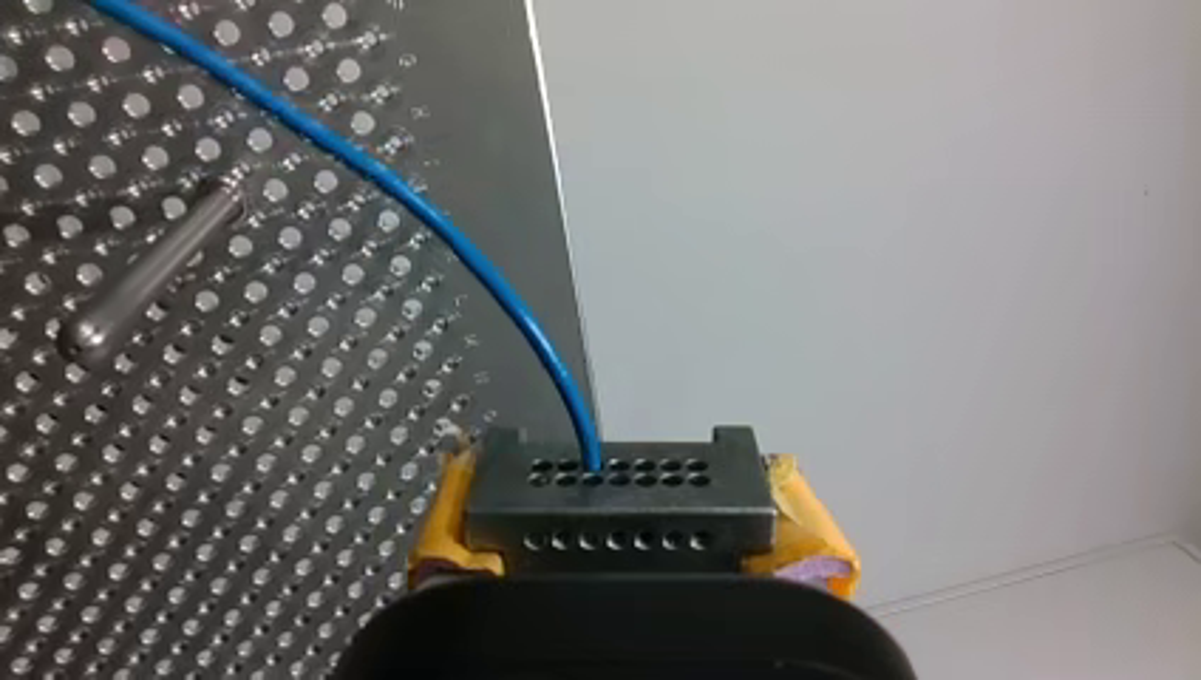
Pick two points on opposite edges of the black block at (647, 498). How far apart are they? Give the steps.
True size ≈ 4.1 cm
Edge pixels: (468, 498), (771, 498)
Size in pixels = 771 - 468 = 303 px
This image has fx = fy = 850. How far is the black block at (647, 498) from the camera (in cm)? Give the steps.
Distance = focal length * true size / size in pixels = 850 * 4.1 / 303 = 11.5 cm
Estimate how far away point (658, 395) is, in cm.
107.8
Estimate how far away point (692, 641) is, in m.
0.076
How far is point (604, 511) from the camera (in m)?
0.112
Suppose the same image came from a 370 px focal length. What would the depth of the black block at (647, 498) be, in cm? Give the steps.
Distance = focal length * true size / size in pixels = 370 * 4.1 / 303 = 5.0 cm
